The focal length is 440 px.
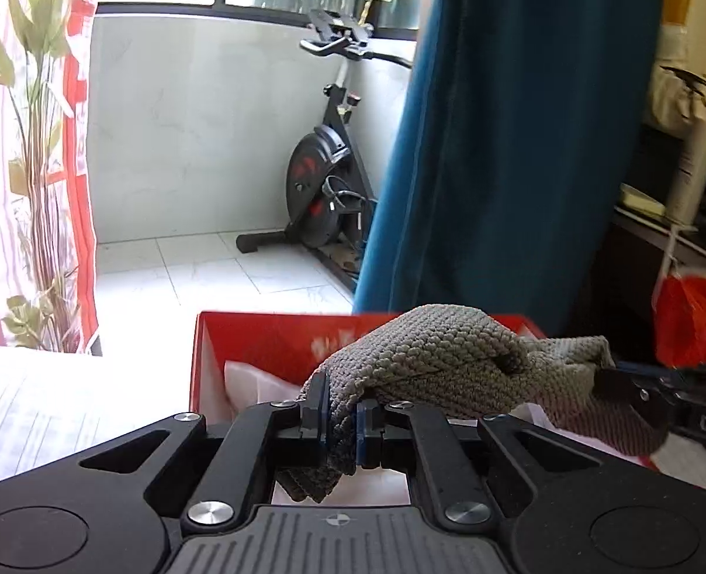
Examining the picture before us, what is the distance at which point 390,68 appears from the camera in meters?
1.566

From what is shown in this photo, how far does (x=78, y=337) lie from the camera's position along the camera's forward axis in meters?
0.778

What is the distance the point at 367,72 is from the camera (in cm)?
156.3

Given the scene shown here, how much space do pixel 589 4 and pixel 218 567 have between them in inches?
20.20

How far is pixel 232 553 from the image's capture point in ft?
0.166

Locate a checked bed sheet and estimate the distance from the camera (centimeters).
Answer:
(14, 424), 31.0 centimeters

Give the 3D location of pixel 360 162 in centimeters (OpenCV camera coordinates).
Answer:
(2.9, -44.4, 151.9)

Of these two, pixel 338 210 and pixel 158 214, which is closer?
pixel 338 210

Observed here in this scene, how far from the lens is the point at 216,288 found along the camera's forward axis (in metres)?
1.585

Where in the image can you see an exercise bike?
(324, 178)

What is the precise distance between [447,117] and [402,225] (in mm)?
125

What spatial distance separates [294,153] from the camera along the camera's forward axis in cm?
186.4

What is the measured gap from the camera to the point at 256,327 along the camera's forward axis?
0.339 m

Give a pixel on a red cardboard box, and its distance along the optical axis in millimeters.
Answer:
(260, 339), 344 millimeters

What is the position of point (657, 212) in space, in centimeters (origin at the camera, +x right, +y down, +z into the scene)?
(41.8, -9.9, 48.6)

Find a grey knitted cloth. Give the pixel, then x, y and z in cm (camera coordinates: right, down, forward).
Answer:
(456, 368), at (3.7, 2.9, 15.1)

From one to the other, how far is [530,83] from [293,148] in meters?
1.712

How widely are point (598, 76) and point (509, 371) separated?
1.276ft

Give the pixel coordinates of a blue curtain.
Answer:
(511, 120)

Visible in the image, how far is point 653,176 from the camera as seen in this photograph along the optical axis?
523 mm

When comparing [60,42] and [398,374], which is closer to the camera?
[398,374]
